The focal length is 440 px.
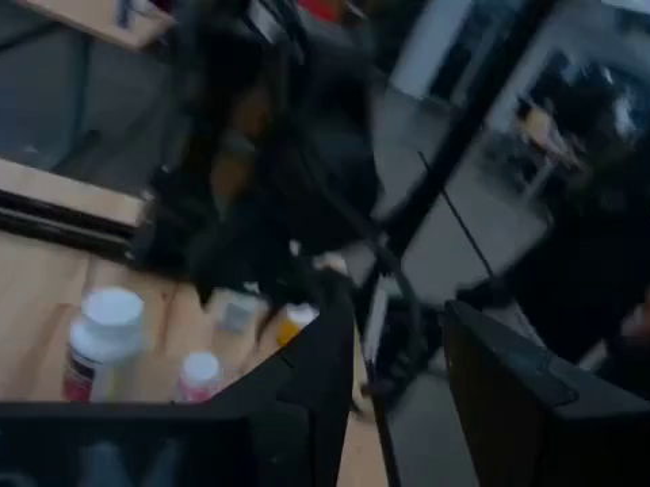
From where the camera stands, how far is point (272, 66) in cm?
32.3

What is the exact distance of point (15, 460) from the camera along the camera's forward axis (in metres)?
0.036

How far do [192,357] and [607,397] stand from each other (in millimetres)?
487

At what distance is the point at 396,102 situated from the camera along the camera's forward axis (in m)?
6.182

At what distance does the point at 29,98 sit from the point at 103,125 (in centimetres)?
38.6

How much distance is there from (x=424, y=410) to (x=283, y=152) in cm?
173.2

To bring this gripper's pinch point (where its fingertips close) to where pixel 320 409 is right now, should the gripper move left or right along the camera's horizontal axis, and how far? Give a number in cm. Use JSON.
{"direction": "left", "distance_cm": 2.1}

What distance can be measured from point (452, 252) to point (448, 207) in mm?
924

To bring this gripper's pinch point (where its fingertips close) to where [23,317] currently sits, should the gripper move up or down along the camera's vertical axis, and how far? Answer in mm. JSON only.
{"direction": "down", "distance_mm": 76}

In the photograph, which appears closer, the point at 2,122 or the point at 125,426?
the point at 125,426

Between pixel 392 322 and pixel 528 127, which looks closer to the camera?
pixel 392 322

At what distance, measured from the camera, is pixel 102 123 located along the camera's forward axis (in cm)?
288.7

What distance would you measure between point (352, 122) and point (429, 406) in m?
1.742

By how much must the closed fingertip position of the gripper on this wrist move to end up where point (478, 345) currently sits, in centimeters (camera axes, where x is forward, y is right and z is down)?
(-2.8, 0.9, -0.1)

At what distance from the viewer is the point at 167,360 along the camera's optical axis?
57.8 cm

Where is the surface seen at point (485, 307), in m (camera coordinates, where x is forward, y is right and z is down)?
(0.909, 0.344, 0.138)

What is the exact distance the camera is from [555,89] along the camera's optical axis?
4.663 metres

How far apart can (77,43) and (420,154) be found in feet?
12.112

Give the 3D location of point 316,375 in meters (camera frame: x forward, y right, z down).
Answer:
(0.067, -0.001, 0.020)

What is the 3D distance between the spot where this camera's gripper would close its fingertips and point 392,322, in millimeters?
801

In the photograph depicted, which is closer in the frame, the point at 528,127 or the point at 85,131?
the point at 85,131

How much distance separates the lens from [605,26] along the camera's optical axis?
4.328 meters

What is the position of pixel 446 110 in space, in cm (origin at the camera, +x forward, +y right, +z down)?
(623.0, 176.1, -193.3)

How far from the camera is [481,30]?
17.787ft

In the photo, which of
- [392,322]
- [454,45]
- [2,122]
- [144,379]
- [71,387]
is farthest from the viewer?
[454,45]

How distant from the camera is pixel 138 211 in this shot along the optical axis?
0.862 m

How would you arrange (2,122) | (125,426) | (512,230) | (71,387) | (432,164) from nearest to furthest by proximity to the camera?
(125,426) → (71,387) → (432,164) → (2,122) → (512,230)
